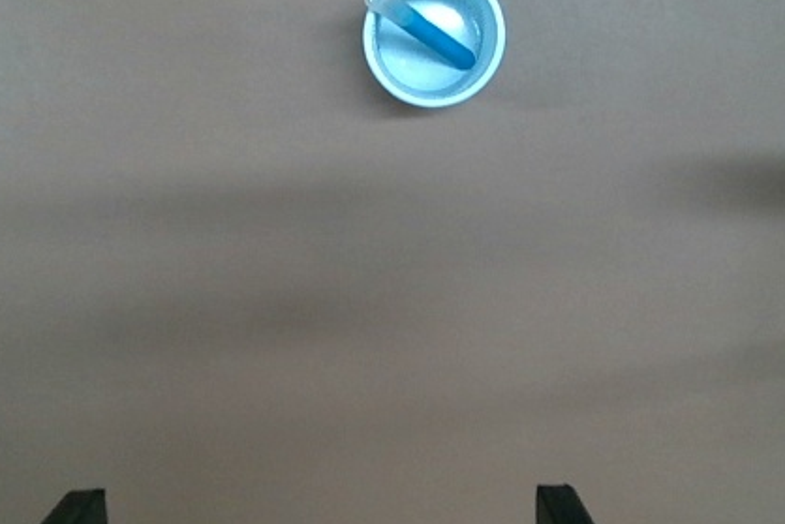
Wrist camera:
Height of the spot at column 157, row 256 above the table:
0.0 in
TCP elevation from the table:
16.8 in
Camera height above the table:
22.6 in
